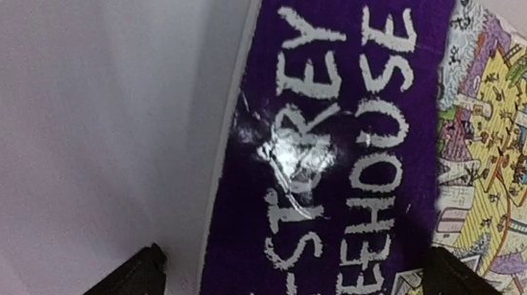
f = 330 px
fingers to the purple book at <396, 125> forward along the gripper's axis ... 0.5 in
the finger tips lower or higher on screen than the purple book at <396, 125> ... lower
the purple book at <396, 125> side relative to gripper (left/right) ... right
